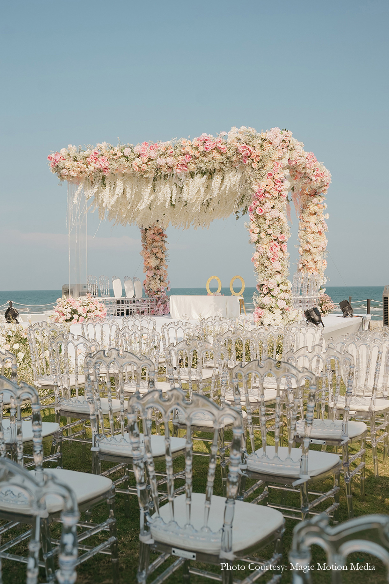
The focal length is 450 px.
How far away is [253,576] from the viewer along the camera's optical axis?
1609 millimetres

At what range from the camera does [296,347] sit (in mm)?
4824

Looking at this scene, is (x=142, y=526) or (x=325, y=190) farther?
(x=325, y=190)

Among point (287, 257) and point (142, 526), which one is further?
point (287, 257)

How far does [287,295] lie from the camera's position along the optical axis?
774 centimetres

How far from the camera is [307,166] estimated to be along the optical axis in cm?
856

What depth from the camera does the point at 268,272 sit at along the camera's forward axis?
7.70 meters

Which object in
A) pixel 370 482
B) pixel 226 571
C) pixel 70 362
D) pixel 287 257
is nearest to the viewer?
pixel 226 571

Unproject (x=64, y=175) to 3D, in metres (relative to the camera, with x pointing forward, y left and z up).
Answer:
(8.94, 2.56, 2.29)

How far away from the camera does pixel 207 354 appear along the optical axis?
212 inches

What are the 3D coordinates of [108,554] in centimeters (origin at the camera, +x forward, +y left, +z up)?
(223, 42, -129)

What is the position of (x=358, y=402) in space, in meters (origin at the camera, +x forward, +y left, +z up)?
(3.32, -1.20, -0.81)

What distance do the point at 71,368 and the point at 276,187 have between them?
448 cm

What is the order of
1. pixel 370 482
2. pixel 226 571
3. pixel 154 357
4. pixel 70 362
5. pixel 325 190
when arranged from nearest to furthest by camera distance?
pixel 226 571
pixel 370 482
pixel 154 357
pixel 70 362
pixel 325 190

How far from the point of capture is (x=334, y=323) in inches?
372

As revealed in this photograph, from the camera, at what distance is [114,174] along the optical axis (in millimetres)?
8797

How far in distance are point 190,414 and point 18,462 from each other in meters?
1.01

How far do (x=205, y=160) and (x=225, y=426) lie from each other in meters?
6.03

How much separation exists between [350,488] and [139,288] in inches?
426

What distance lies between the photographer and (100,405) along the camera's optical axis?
2.87 meters

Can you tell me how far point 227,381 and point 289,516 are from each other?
1719 millimetres

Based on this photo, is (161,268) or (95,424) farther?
(161,268)

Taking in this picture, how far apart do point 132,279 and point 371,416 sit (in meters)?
10.5
